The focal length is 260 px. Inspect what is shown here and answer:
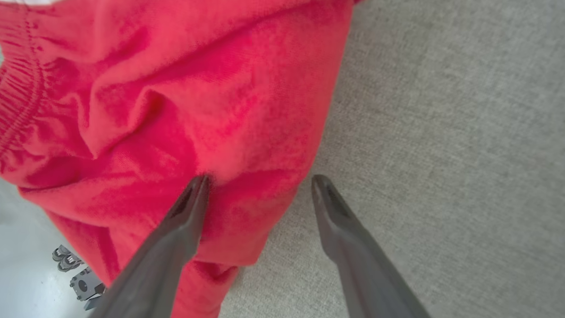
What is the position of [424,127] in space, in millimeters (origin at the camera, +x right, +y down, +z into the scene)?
(48, -11, 90)

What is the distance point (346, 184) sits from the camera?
0.101 m

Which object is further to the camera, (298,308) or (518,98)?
(298,308)

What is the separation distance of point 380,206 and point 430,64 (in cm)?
5.1

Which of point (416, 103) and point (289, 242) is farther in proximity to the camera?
point (289, 242)

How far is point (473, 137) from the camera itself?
86 mm

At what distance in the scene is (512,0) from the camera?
77 millimetres

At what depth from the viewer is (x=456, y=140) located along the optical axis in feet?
0.288

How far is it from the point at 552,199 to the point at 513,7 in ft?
0.199

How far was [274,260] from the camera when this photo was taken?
11.9 cm

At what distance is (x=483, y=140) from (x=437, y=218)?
0.098 ft

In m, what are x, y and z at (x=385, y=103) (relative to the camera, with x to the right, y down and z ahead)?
(0.035, -0.019, 0.091)

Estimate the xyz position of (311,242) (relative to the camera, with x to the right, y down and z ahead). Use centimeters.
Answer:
(1.2, 3.5, 11.1)

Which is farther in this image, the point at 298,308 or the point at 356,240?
the point at 298,308

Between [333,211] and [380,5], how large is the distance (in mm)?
69

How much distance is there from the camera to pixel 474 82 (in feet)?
0.273

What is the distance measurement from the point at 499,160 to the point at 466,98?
2.3 cm

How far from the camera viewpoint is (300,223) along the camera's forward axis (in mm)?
110

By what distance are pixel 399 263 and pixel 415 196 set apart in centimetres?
2.7

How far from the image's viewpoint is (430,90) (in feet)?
0.285

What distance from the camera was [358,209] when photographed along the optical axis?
0.102 metres
